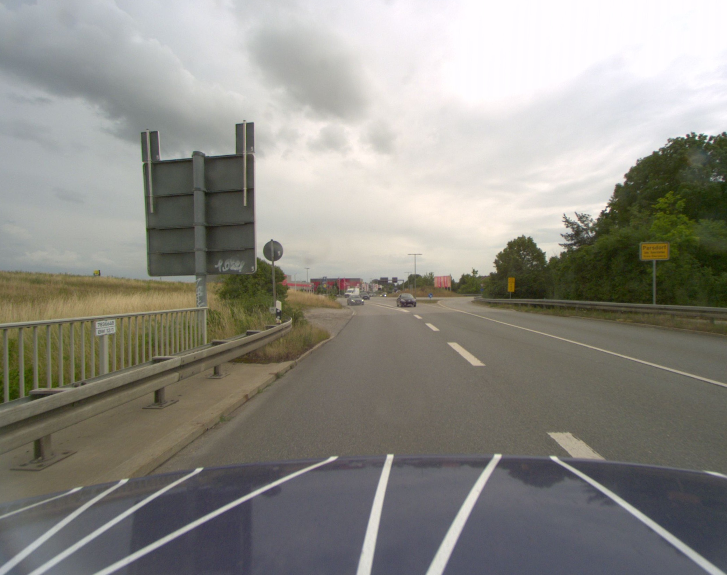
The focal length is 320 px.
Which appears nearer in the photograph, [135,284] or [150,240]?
[150,240]

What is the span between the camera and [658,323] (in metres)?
10.3

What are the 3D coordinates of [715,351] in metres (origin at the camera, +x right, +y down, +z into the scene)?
(8.26, 1.51, 6.72)

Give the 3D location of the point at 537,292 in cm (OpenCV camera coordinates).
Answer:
(2159, 63, 3762)

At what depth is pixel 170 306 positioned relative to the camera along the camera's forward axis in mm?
16486

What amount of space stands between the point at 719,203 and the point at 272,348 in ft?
93.9

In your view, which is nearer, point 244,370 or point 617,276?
point 244,370

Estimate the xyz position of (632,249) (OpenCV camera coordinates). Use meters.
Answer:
(14.54, -2.04, 16.02)

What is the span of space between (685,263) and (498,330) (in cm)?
1060

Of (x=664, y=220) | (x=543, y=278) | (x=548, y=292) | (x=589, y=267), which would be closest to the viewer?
(x=664, y=220)

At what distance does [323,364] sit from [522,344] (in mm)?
5546

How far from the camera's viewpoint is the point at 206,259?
9974 mm

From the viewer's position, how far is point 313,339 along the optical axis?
9.51m

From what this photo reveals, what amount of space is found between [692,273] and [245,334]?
19.9 m

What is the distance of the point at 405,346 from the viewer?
9.07 metres

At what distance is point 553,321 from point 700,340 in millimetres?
6008

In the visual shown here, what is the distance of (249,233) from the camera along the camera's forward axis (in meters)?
9.62

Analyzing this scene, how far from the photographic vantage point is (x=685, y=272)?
42.9 feet

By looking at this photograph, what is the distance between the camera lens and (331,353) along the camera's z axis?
8681 mm

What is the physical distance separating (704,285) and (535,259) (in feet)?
94.6

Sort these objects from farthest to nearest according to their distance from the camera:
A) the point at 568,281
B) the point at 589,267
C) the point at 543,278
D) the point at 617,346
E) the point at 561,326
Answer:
the point at 543,278 → the point at 568,281 → the point at 589,267 → the point at 561,326 → the point at 617,346

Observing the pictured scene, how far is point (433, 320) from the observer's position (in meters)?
16.6

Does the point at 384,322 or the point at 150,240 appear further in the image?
the point at 384,322
